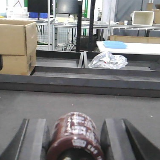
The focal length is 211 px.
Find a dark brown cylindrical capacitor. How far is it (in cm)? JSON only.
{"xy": [75, 152], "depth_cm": 10.1}
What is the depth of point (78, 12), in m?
1.709
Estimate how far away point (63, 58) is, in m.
1.830
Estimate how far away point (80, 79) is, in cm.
92.5
